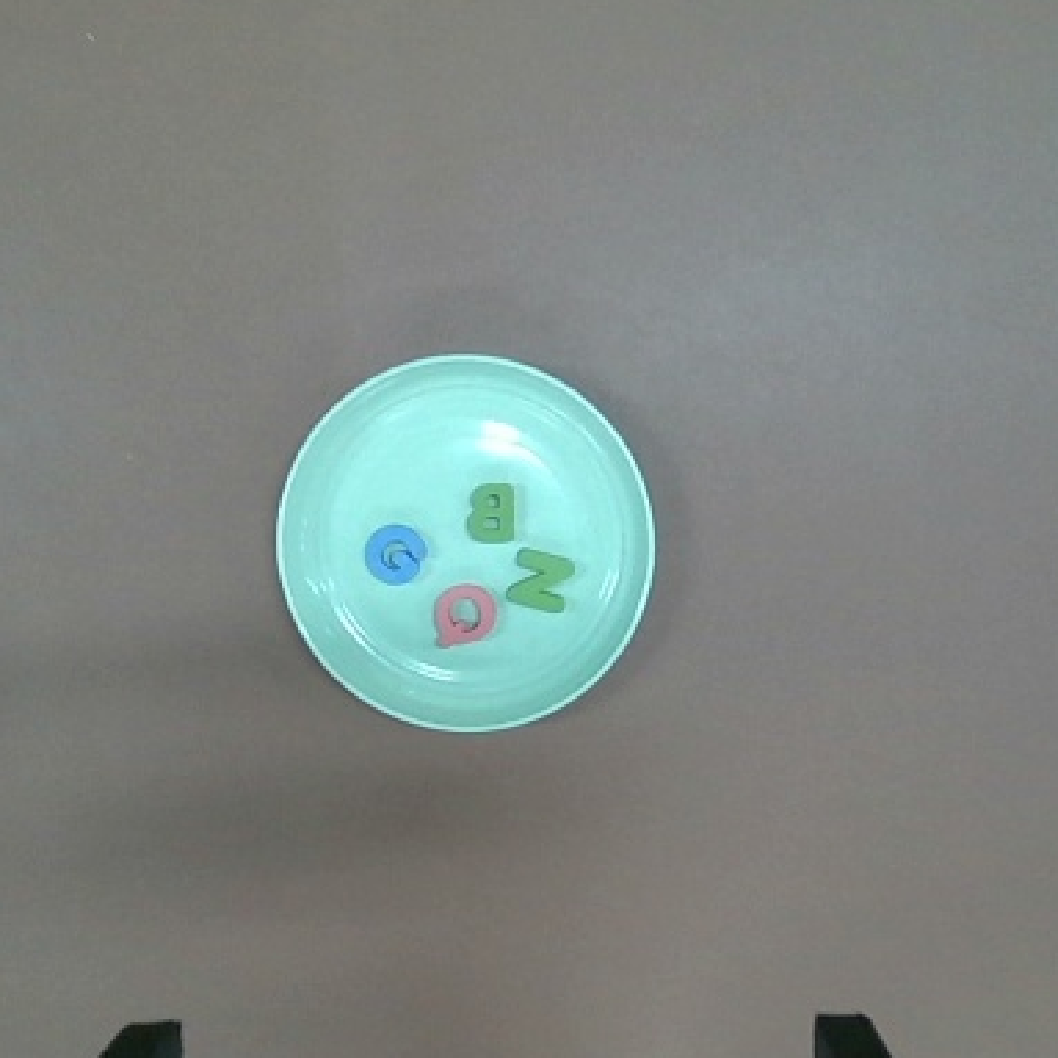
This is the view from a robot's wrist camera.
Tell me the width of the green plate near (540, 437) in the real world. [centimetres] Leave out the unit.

19.9

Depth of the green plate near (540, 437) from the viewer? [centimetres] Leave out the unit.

57.1

